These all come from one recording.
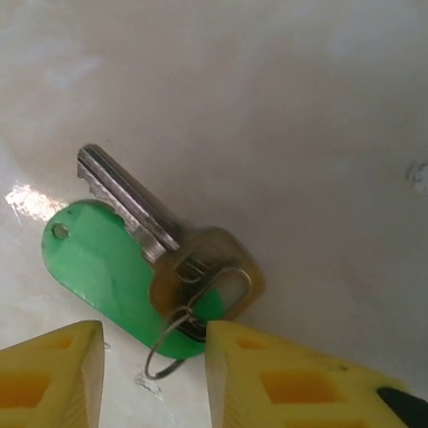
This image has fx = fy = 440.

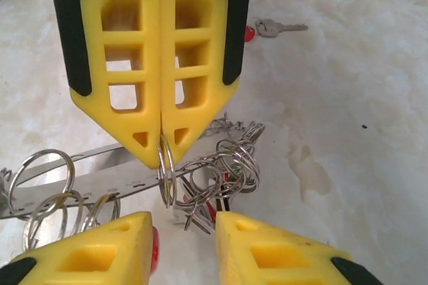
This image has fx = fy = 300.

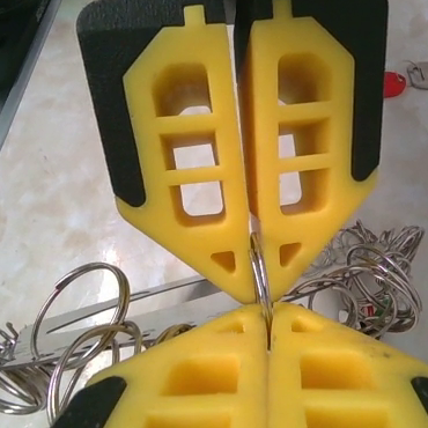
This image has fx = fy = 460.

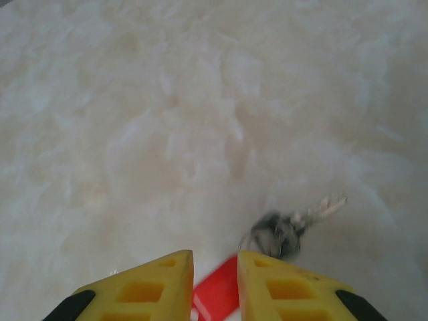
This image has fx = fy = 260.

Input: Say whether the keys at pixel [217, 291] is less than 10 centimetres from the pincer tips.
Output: yes
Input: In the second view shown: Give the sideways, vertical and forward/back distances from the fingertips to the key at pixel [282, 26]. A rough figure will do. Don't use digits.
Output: right ten centimetres, up two centimetres, forward twenty-five centimetres
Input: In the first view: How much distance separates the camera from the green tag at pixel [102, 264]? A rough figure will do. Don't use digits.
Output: eleven centimetres
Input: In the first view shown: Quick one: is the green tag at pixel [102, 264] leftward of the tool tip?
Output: yes
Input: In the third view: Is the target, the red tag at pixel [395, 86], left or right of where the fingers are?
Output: right
